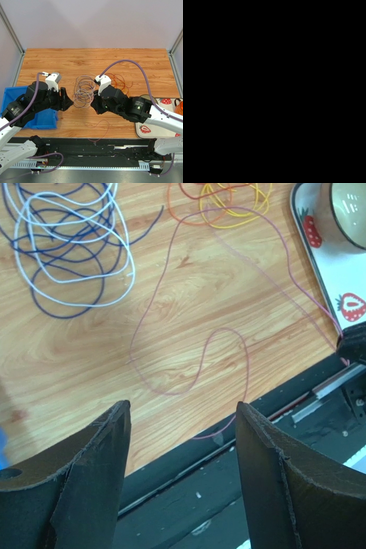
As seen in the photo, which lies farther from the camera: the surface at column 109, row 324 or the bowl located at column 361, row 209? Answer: the bowl located at column 361, row 209
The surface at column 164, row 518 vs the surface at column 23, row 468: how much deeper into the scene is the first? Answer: 32.8 cm
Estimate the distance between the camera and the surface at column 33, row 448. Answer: 35.6 cm
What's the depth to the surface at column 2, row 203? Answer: 35.7 cm
